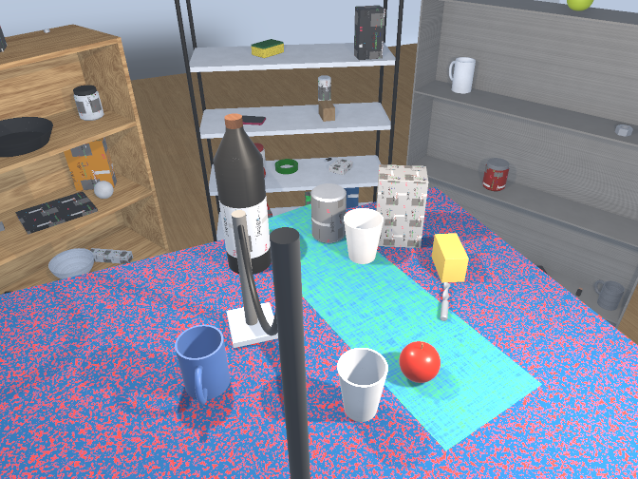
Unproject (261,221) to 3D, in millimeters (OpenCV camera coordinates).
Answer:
(-108, -33, 972)

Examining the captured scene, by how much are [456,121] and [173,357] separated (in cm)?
148.6

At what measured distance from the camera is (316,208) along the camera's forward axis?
1064 mm

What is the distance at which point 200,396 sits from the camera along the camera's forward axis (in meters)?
0.721

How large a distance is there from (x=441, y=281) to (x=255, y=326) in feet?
1.212

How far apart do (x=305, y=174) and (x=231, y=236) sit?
1.268m

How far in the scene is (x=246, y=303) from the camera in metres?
0.859

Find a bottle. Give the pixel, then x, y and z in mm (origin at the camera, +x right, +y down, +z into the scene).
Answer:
(242,193), at (-136, -82, 917)

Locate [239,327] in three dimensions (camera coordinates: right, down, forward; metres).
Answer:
(-0.136, 0.151, 0.884)

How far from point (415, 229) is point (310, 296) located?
268mm

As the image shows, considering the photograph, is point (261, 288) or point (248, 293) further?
point (261, 288)

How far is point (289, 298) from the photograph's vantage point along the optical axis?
15.09 inches

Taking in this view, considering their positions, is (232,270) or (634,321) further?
(634,321)

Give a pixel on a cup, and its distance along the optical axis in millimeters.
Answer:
[362, 373], 759 millimeters

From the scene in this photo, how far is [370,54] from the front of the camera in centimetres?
186.1

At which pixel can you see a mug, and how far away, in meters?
(203, 367), 0.741 meters

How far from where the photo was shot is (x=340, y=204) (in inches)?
41.63

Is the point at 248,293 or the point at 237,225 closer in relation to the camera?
the point at 237,225

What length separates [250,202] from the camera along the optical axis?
3.061 ft

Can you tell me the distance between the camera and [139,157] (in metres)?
1.934
